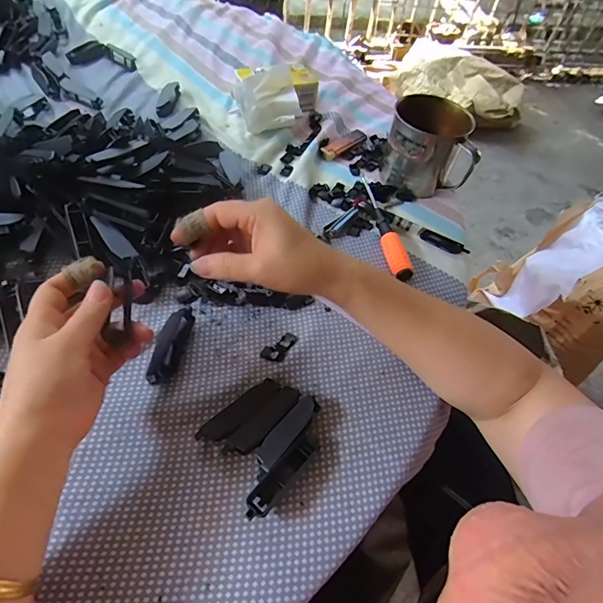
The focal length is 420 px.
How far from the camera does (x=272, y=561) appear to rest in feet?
0.94

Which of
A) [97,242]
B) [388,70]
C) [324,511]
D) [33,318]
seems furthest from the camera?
[388,70]

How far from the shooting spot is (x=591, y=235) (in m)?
0.98

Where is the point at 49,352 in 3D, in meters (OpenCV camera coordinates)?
(-0.150, 0.030, 0.247)

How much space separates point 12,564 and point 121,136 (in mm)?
380

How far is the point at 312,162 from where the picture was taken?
539 millimetres

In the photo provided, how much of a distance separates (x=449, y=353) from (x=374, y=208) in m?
0.22

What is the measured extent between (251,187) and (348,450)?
1.076ft

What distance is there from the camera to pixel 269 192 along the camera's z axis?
0.51m

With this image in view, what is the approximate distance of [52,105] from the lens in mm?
564

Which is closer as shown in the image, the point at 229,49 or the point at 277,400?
the point at 277,400

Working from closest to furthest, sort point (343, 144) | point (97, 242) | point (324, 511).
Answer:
point (324, 511), point (97, 242), point (343, 144)

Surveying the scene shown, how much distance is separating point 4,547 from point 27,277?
0.847ft

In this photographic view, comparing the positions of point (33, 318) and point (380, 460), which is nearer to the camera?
point (33, 318)

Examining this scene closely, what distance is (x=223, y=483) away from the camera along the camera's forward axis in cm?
31.1

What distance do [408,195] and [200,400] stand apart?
357mm

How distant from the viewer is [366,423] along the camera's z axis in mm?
347

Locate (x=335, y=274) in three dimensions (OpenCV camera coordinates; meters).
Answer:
(0.025, -0.020, 0.306)

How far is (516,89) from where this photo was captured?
231.2cm

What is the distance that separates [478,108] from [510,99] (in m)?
0.41

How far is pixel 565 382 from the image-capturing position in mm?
346

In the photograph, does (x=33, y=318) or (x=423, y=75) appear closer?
(x=33, y=318)

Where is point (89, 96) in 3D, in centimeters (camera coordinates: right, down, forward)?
(-29.4, -28.5, 57.7)
